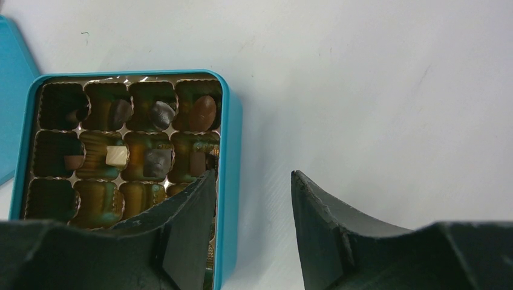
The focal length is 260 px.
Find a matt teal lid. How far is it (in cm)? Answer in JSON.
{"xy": [18, 69], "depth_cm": 30.1}
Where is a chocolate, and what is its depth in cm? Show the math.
Location: (202, 114)
Endpoints: (202, 96), (202, 131)
Apparent span = 131 - 96 = 35 px
True span ≈ 3.1 cm
Depth = focal length · true span / apparent span = 260 · 3.1 / 35 = 23.0 cm
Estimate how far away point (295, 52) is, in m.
0.26
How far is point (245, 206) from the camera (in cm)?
24.7
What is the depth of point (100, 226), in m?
0.24
